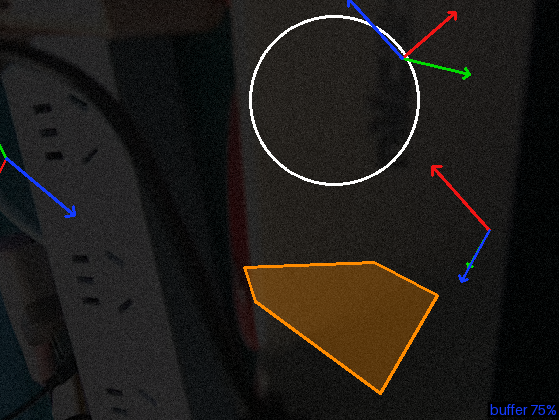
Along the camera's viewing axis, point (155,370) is 0.16 meters out.
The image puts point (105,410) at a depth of 0.18 meters.
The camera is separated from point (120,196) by 0.15 meters.
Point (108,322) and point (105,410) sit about 0.03 meters from each other.
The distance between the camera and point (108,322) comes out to 0.17 meters.
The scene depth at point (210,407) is 0.17 meters.
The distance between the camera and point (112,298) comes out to 0.16 meters.
